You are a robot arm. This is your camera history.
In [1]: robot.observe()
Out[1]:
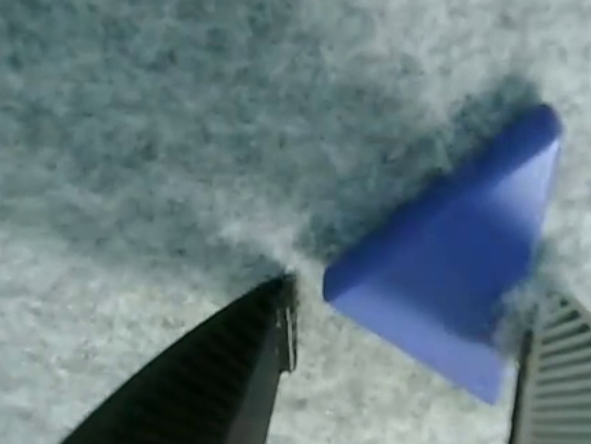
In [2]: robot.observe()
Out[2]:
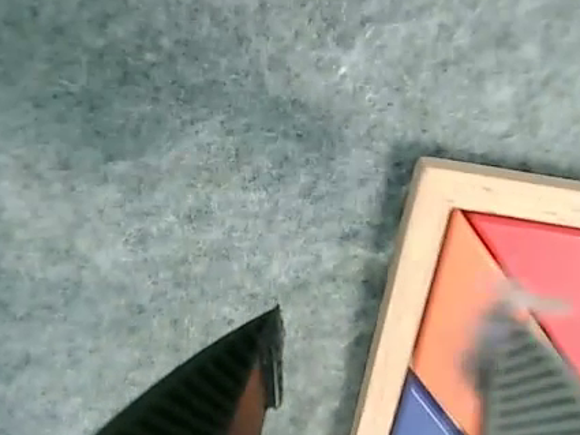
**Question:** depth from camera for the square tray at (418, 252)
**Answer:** 16.0 centimeters.

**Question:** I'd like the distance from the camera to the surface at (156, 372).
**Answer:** 18.9 centimeters.

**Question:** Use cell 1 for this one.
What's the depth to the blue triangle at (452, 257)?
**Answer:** 12.1 centimeters.

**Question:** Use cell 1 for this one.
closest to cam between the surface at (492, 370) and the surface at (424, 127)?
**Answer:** The surface at (424, 127).

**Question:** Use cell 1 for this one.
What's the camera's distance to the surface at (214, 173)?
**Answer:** 12.2 centimeters.

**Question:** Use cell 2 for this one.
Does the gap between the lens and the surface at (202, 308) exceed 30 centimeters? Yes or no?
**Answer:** No.

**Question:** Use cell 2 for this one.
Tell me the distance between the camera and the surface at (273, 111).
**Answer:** 15.7 centimeters.

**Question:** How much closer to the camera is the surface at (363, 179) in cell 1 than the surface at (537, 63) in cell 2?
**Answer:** 2.6 centimeters.

